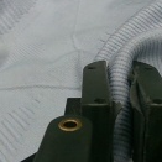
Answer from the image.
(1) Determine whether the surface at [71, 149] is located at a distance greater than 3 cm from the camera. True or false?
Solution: True.
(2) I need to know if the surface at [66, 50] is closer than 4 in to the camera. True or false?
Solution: False.
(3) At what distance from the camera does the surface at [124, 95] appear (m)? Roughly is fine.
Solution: 0.10
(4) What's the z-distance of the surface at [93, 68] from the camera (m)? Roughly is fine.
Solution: 0.10
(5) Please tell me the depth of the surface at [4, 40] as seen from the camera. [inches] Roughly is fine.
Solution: 9
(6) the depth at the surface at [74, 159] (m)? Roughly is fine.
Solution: 0.06
